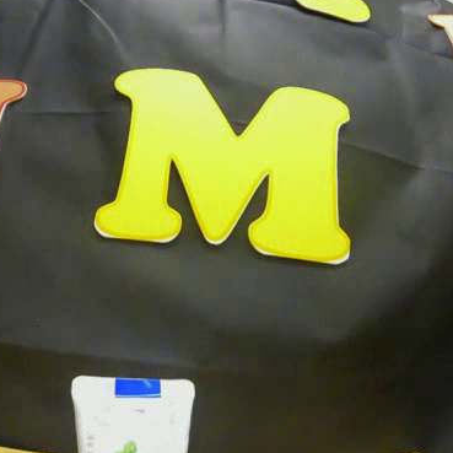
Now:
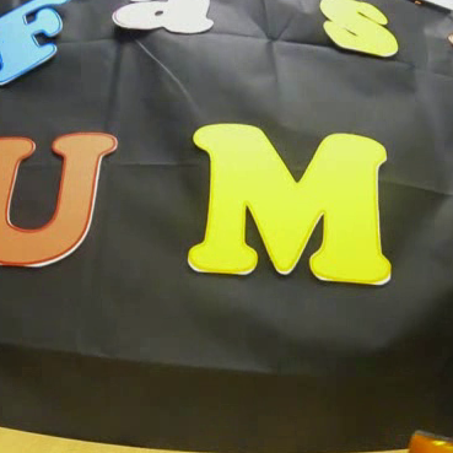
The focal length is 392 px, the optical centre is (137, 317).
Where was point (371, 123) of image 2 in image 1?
[333, 82]
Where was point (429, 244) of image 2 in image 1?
[396, 221]
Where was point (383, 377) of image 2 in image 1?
[334, 376]
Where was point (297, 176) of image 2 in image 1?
[239, 129]
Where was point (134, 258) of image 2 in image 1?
[30, 220]
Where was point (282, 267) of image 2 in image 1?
[213, 235]
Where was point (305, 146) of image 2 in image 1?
[251, 98]
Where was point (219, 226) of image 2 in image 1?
[135, 183]
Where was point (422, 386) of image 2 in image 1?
[382, 388]
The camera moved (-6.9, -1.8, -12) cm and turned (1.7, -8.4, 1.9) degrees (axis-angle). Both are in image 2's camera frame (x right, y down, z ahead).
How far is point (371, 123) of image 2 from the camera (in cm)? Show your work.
In image 1: (333, 82)
Lens distortion: too large to triangulate
Depth ≈ 56.2 cm
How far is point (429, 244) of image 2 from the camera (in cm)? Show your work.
In image 1: (396, 221)
Lens distortion: too large to triangulate
Depth ≈ 55.9 cm
